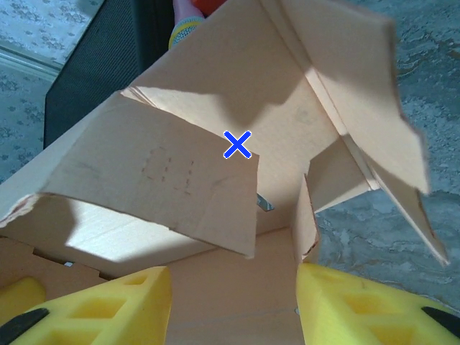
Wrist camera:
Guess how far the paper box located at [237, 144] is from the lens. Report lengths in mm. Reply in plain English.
The camera is 99 millimetres from the paper box located at [237, 144].

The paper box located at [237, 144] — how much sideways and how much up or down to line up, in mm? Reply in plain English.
It needs 1 millimetre to the right and 39 millimetres up.

